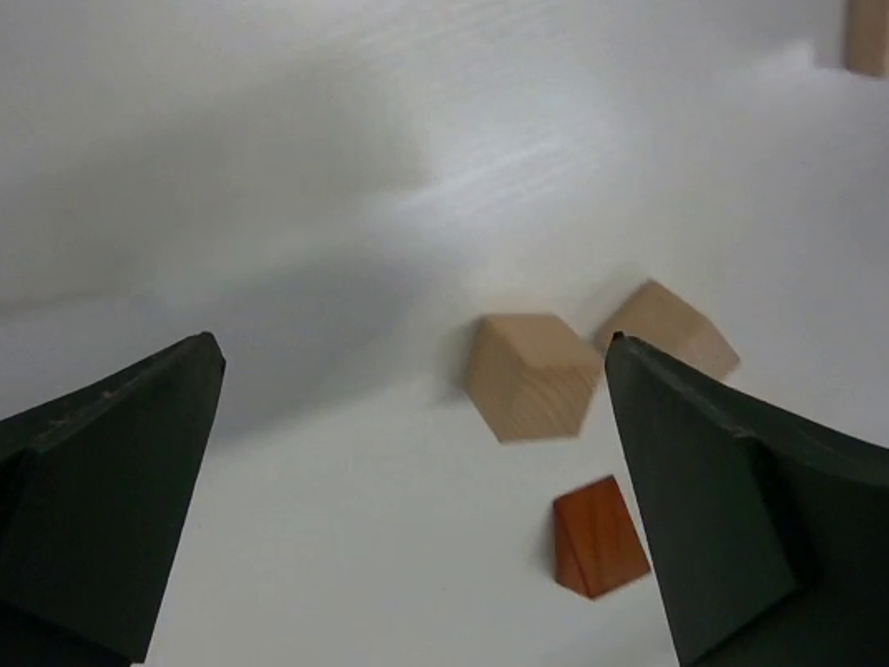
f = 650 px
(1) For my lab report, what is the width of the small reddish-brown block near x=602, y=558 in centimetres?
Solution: 3.5 cm.
